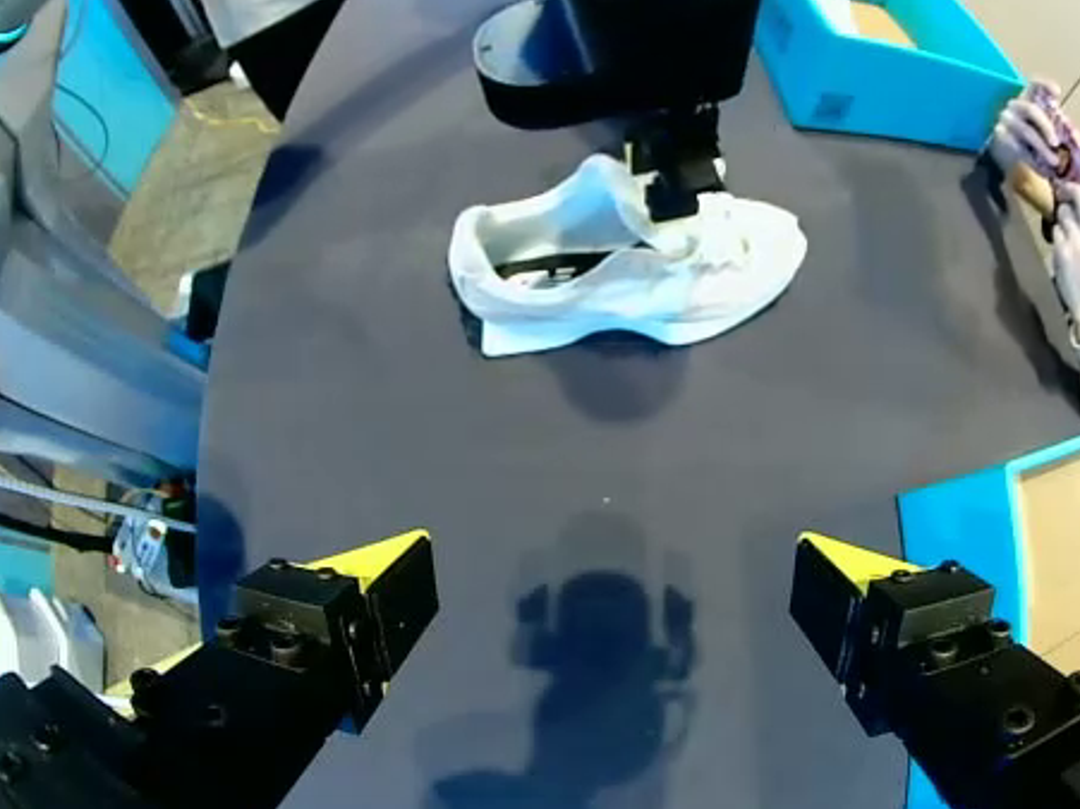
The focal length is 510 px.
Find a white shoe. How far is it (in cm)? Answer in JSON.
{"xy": [559, 266], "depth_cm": 39.6}
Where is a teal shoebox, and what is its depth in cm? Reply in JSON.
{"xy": [935, 92], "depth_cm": 43.3}
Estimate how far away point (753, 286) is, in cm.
38.3
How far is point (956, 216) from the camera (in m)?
0.481
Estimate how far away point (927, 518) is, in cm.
32.4
